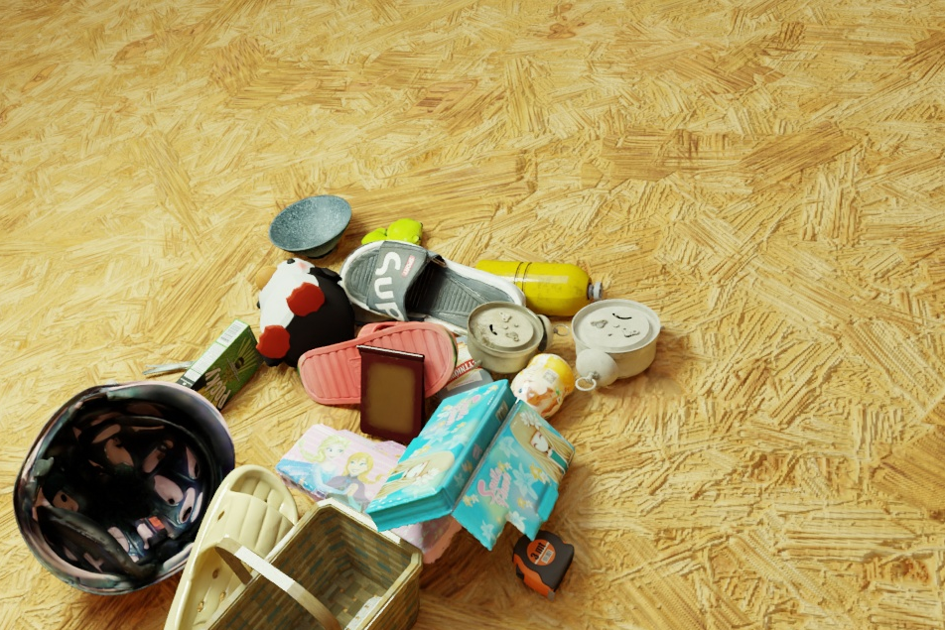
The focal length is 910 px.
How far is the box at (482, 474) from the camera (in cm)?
94.2
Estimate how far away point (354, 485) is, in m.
0.999
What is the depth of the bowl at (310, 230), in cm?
143.8
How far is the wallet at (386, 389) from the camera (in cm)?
111.6
